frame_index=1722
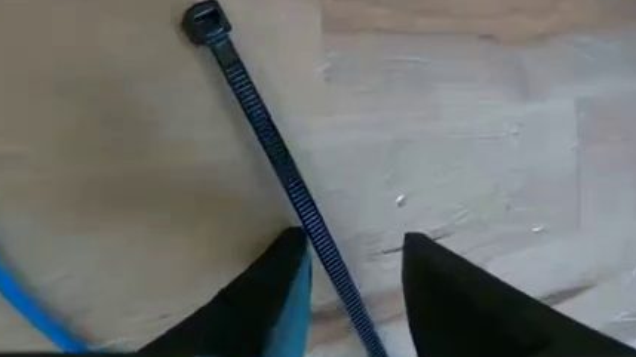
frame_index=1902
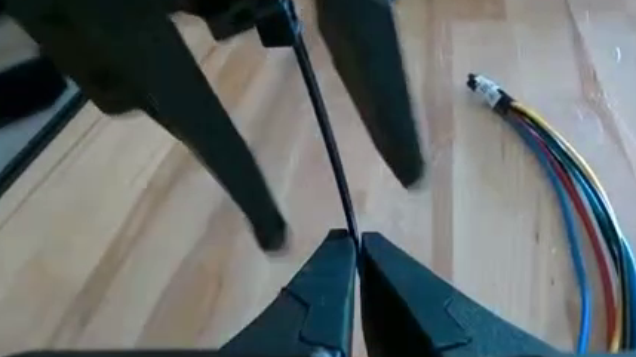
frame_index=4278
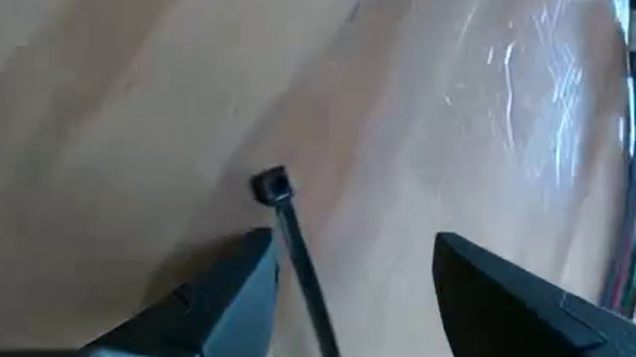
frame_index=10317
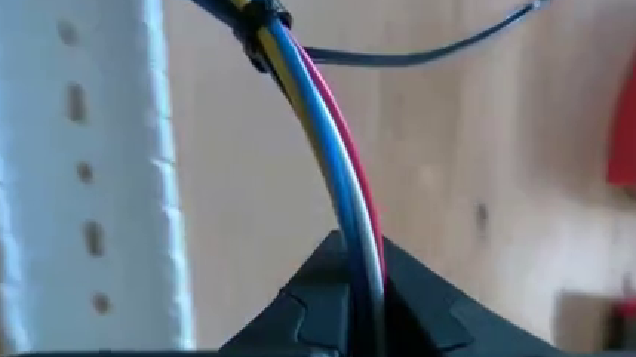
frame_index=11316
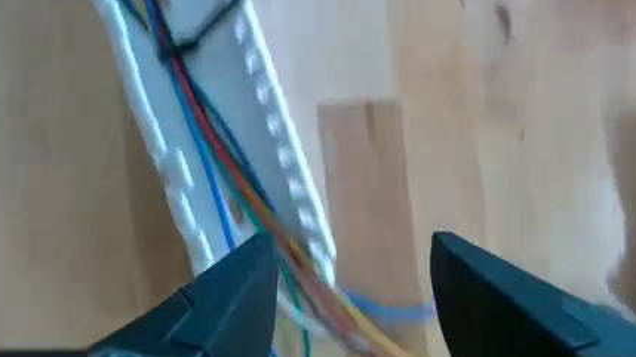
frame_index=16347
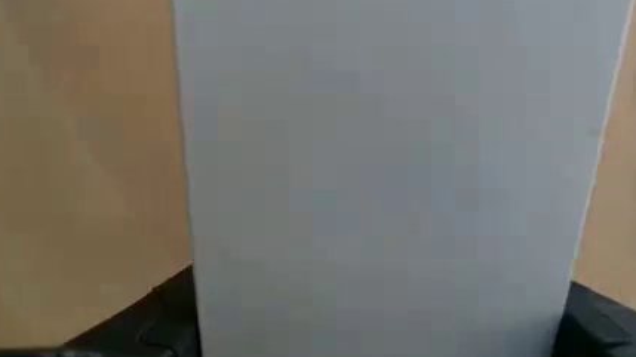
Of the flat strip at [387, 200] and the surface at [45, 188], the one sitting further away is the surface at [45, 188].
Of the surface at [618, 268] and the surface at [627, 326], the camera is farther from the surface at [618, 268].
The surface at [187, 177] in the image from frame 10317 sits 0.190 m from the camera.
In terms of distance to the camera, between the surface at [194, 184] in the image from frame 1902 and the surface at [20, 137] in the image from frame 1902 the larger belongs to the surface at [20, 137] in the image from frame 1902.
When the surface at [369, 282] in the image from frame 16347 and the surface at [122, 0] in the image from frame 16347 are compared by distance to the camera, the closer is the surface at [369, 282] in the image from frame 16347.
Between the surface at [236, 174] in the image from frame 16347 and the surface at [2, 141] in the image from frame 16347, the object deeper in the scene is the surface at [2, 141] in the image from frame 16347.
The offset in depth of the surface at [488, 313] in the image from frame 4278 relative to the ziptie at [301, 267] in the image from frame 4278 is -0.027 m.
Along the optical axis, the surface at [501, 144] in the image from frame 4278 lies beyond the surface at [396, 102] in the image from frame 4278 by 0.025 m.
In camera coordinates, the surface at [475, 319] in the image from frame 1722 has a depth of 0.069 m.
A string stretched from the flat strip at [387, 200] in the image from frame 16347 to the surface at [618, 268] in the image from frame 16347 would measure 0.124 m.
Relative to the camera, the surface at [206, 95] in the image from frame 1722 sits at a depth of 0.087 m.
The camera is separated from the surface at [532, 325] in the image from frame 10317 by 0.282 m.
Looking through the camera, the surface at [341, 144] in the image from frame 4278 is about 0.114 m away.
